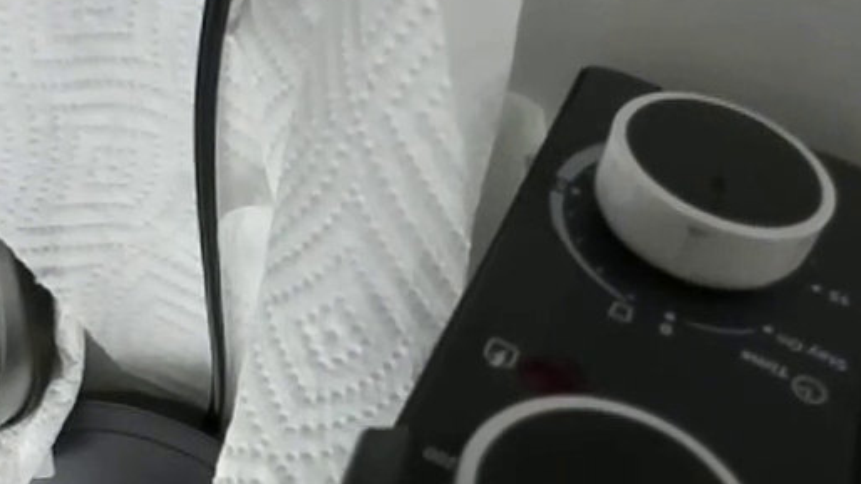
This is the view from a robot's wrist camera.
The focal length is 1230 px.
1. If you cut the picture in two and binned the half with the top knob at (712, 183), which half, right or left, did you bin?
right
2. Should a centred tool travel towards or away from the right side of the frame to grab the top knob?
towards
